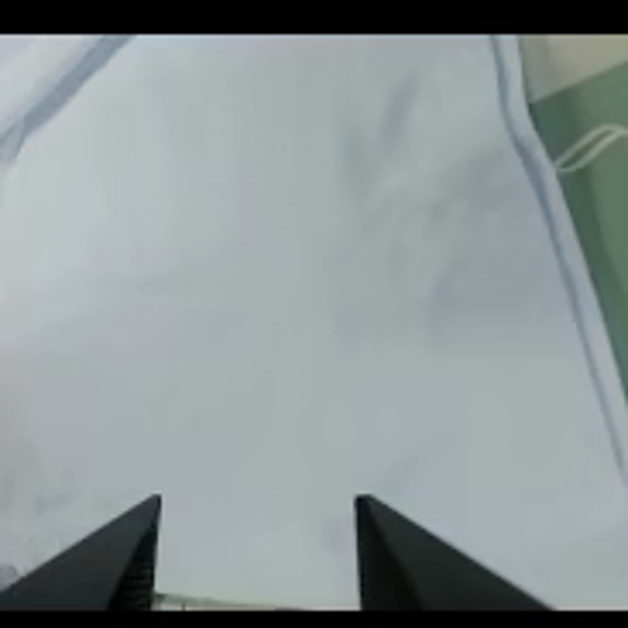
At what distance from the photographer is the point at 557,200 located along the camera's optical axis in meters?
0.25

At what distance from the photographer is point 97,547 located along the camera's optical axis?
0.496ft

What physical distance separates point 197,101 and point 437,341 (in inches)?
6.12

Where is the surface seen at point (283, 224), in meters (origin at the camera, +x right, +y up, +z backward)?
(-0.013, 0.037, -0.331)

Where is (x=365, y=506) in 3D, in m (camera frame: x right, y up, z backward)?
(0.012, -0.046, -0.187)

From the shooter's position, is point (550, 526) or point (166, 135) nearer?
point (550, 526)

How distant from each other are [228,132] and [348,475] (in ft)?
0.51

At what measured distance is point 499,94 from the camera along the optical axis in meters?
0.26

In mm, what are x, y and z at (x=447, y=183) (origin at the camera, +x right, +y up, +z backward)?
(45, 44, -277)

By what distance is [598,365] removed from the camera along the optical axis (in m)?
0.25

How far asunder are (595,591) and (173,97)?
26.5 cm

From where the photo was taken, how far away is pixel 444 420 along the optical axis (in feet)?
0.95

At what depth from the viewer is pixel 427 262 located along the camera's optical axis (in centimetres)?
28.6

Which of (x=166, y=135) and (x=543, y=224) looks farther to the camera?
(x=166, y=135)

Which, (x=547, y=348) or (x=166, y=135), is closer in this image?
(x=547, y=348)

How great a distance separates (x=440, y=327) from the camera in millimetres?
286

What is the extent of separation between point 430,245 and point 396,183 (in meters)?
0.03

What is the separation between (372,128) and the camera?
29.6cm

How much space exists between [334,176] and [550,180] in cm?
8.9

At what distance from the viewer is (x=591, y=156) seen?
24.2 cm
